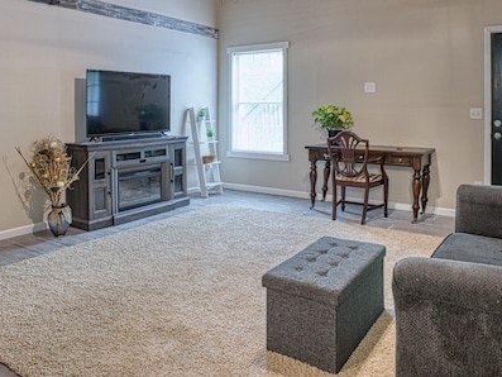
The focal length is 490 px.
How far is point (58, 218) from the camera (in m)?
4.723
